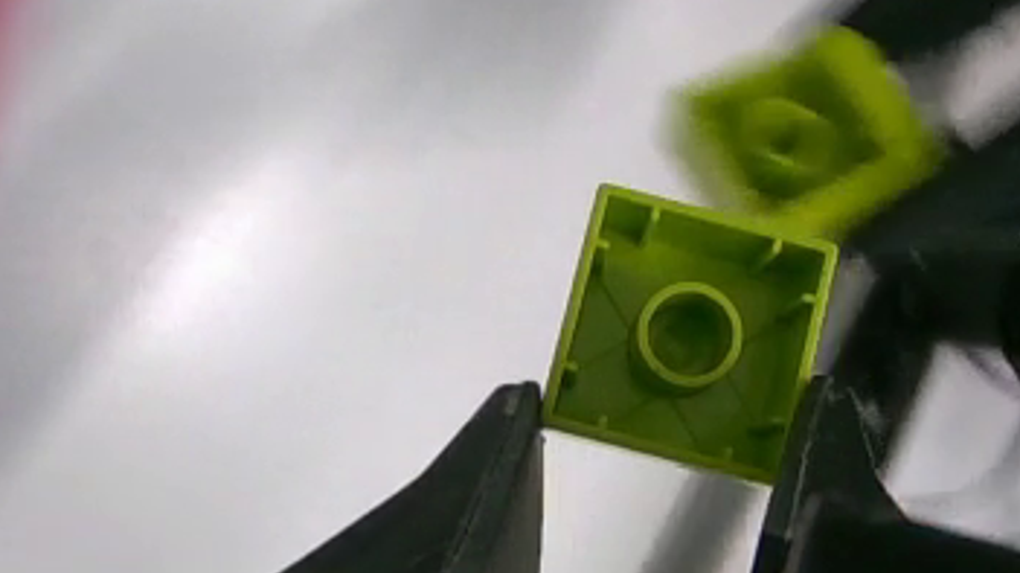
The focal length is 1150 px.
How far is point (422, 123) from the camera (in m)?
0.339
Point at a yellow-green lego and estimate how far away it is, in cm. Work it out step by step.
Position in the image: (693, 327)
Endpoints: (571, 303), (813, 367)
Size in pixels = √((813 − 571)² + (367 − 303)²) = 250 px
Physical size ≈ 3.2 cm
Distance from the camera = focal length × physical size ÷ size in pixels = 1150 × 3.2 ÷ 250 = 14.7 cm
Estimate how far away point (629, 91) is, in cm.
42.0
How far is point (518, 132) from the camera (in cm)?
37.3
